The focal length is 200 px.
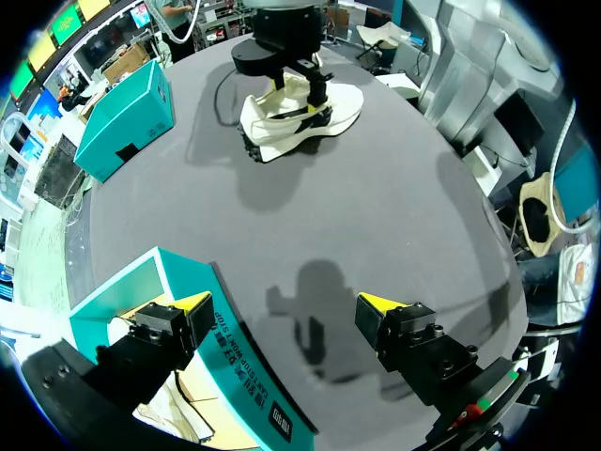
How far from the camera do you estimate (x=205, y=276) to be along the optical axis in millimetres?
259

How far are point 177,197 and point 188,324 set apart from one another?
349mm

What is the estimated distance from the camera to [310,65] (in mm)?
192

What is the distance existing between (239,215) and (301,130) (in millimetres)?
190

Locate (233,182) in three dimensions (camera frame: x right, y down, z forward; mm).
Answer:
(-113, -78, 352)

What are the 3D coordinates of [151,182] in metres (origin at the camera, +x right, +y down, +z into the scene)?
(-0.329, -0.097, 0.366)

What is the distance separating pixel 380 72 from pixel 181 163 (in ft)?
5.955

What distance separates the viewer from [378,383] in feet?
0.759

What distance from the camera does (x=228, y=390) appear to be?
0.447 feet

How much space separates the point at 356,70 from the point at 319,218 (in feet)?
1.715

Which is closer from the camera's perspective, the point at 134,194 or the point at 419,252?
the point at 419,252

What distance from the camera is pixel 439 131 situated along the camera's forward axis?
2.023 ft

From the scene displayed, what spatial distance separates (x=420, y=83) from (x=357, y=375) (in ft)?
4.381

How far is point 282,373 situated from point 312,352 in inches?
2.38

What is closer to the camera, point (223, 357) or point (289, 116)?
point (223, 357)

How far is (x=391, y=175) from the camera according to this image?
345 millimetres

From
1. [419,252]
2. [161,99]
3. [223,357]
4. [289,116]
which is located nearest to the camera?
[223,357]

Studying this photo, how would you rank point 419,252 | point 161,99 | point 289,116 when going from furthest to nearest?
point 161,99
point 289,116
point 419,252

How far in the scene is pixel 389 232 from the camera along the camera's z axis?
311 mm

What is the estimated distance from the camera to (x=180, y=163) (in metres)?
0.375

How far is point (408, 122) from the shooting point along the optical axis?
390 mm

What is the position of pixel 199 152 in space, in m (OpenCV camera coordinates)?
(-0.208, -0.158, 0.381)

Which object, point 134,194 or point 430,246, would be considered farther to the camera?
point 134,194
